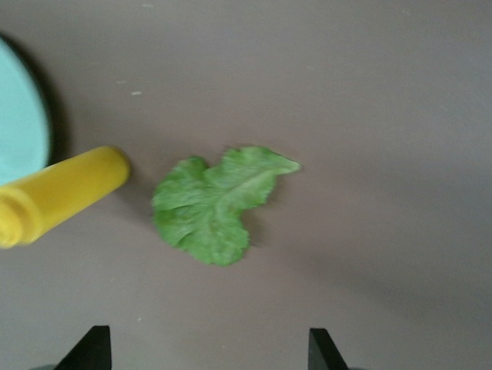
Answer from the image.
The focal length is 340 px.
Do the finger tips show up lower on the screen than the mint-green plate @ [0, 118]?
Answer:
Yes.
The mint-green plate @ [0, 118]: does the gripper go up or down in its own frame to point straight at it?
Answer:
up
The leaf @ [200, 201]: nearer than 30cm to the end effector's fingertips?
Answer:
Yes.
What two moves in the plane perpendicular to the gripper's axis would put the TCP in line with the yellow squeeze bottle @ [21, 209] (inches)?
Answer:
left by 5.6 and up by 2.0
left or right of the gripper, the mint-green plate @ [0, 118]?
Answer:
left
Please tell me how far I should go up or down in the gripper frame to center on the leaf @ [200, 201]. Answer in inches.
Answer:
up by 1.9
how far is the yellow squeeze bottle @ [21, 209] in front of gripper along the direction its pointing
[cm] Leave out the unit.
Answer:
8.8
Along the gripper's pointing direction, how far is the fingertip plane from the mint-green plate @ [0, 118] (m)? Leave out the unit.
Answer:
0.238
